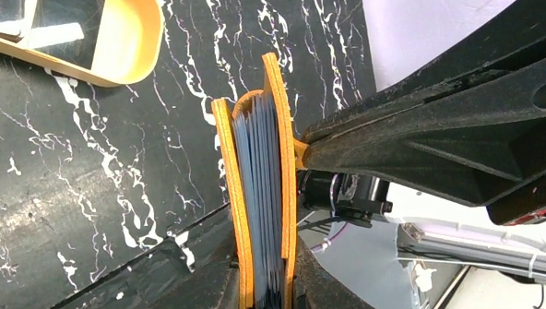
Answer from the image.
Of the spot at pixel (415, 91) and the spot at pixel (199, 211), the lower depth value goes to the spot at pixel (415, 91).
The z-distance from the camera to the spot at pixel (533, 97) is 115 mm.
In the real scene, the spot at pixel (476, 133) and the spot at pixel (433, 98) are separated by 24 mm, point to point.
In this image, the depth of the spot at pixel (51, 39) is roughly 354 mm.
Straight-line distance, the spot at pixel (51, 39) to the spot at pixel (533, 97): 369 mm.
